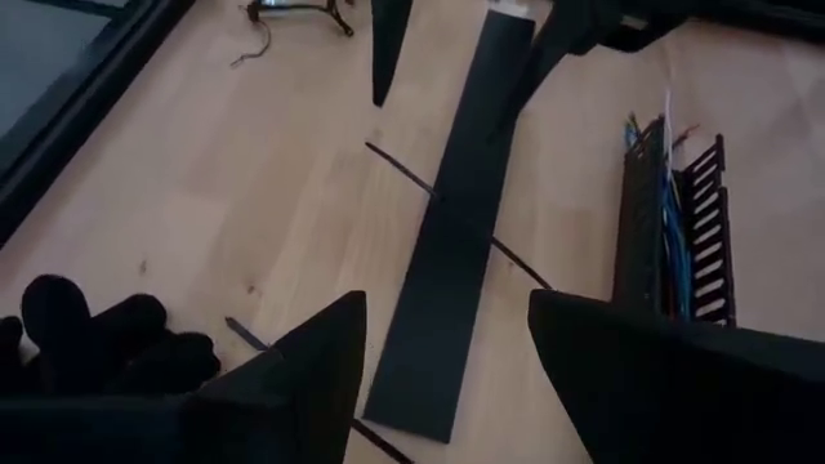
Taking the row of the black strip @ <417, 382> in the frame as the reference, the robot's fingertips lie above it.
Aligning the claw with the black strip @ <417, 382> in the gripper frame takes 1 centimetre to the left and 11 centimetres down.
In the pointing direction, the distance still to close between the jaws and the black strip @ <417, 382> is 10 centimetres.
